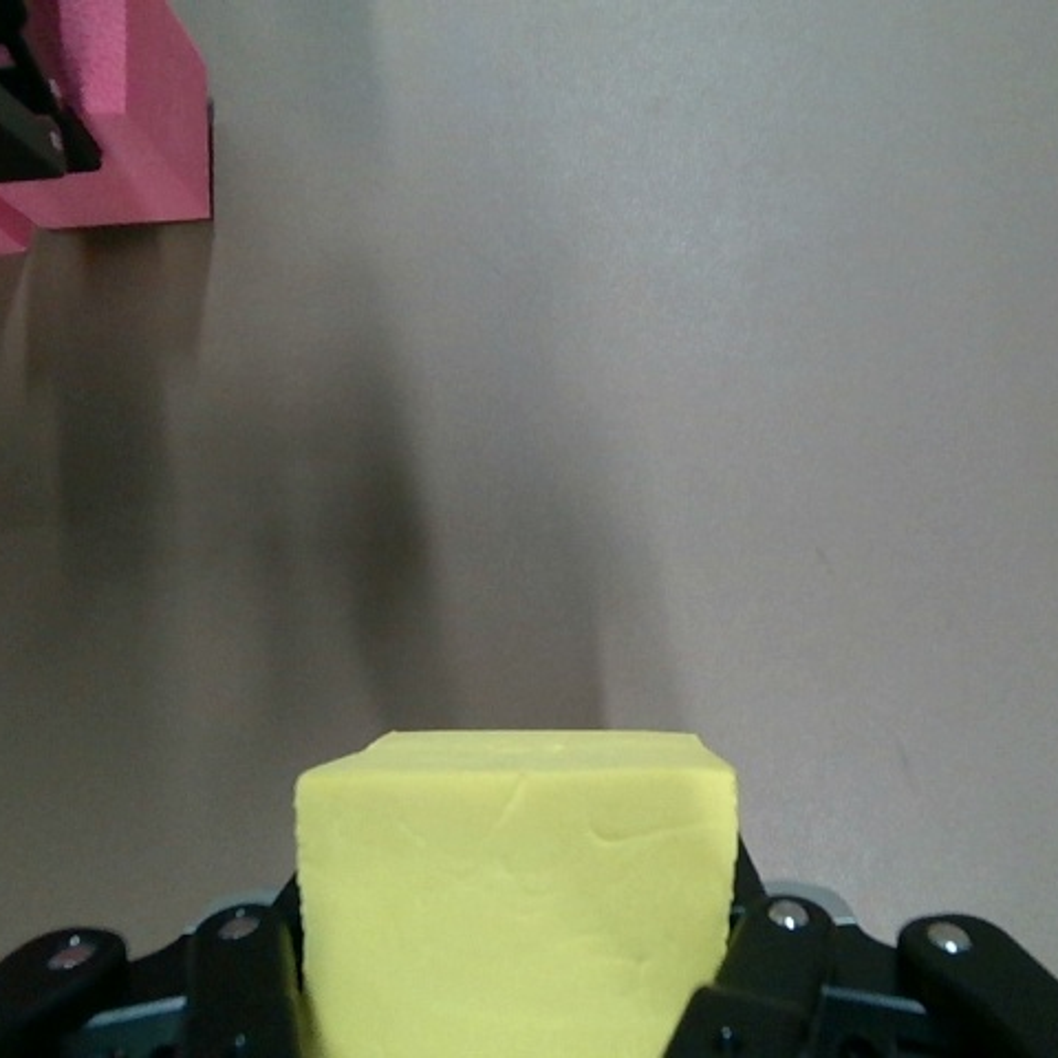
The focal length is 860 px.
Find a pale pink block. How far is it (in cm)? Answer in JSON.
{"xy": [131, 65], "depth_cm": 24.9}
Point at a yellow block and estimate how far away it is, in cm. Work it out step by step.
Position in the image: (516, 891)
Edges: (303, 894), (730, 894)
Span in pixels = 730 − 303 = 427 px
Real span ≈ 5.5 cm
Distance from the camera = focal length × real span / span in pixels = 860 × 5.5 / 427 = 11.1 cm
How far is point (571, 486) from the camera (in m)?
0.280
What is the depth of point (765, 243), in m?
0.295
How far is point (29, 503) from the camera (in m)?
0.289
